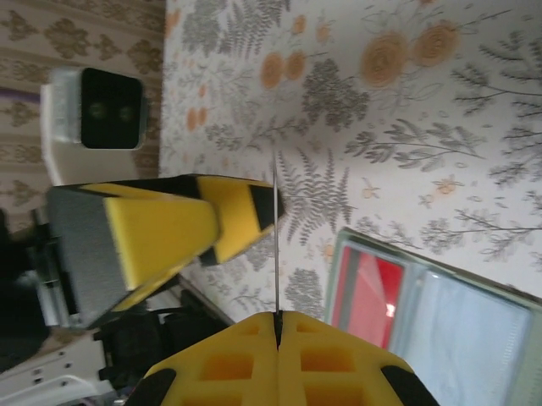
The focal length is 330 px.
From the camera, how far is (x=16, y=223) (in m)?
0.584

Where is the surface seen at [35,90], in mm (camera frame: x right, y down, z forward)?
(-417, -197, 574)

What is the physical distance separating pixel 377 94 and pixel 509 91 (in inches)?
3.64

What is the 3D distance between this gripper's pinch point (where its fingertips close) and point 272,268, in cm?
28.6

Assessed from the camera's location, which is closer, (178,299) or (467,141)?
(467,141)

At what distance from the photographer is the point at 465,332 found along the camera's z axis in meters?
0.212

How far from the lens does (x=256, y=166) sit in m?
0.397

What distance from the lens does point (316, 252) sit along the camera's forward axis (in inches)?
12.60

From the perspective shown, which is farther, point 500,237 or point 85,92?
point 500,237

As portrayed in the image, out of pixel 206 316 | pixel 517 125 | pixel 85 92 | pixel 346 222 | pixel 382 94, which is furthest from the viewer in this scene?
pixel 206 316

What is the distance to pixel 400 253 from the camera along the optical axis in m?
0.249

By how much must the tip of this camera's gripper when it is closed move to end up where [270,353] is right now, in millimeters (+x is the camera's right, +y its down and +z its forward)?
(-2, -4, -25)

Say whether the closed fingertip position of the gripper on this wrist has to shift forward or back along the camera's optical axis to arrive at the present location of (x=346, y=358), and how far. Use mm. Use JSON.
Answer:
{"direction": "back", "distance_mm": 25}

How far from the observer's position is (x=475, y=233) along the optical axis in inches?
8.16

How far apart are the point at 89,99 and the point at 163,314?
1.265ft

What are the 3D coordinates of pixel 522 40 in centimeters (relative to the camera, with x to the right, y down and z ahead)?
(14.1, -9.2, 18.5)

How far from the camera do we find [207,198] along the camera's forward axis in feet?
0.669

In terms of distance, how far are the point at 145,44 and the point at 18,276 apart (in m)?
0.605

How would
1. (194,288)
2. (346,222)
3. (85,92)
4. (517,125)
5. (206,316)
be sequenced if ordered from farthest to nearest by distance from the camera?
1. (194,288)
2. (206,316)
3. (346,222)
4. (517,125)
5. (85,92)

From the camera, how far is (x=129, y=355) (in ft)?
1.286

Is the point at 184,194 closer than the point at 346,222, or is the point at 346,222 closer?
the point at 184,194

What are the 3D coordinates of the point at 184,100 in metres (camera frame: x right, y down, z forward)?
(-0.152, -0.175, 0.562)

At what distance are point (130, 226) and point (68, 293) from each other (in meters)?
0.058

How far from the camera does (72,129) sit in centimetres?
17.0

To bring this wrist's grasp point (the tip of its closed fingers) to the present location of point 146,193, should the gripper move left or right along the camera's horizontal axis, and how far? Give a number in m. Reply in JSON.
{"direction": "left", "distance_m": 0.054}

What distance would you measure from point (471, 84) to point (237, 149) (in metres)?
0.282

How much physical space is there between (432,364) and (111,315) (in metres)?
0.213
